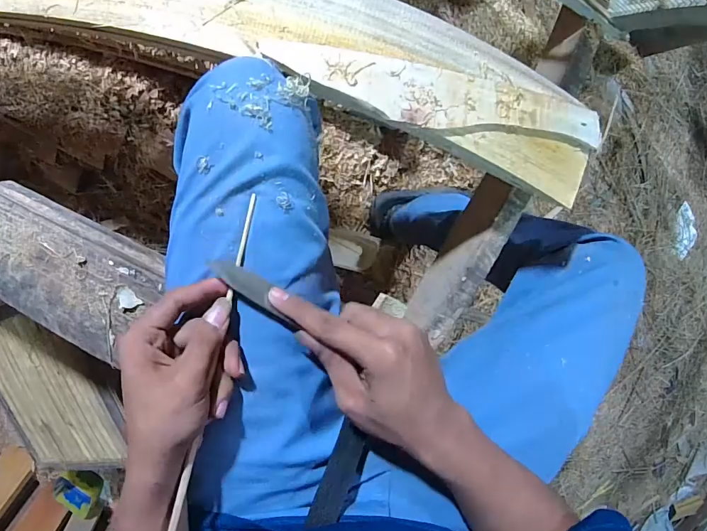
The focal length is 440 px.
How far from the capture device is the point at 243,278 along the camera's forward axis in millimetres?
303

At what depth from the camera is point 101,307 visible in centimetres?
43.6

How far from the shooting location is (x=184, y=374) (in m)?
0.258

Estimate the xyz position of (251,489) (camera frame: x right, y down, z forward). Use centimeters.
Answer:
(-7.7, 18.5, 32.0)

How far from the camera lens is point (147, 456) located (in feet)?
0.816

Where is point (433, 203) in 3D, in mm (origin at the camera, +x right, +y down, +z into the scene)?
(161, -121, 846)

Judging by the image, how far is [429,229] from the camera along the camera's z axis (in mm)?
790

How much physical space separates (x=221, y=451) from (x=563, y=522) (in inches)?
12.21

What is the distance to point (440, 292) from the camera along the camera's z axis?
0.556 metres

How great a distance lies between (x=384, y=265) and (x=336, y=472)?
2.000 ft

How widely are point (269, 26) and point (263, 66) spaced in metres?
0.080

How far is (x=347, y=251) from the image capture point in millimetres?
886

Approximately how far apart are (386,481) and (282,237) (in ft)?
0.773

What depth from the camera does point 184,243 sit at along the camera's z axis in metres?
0.318

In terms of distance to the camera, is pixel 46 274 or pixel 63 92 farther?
pixel 63 92

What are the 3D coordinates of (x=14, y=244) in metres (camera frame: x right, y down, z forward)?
(-0.405, -0.032, 0.412)

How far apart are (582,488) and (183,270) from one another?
161.5 cm

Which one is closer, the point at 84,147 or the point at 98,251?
the point at 98,251

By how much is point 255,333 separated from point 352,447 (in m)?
0.129

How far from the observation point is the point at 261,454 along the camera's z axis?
1.024 ft
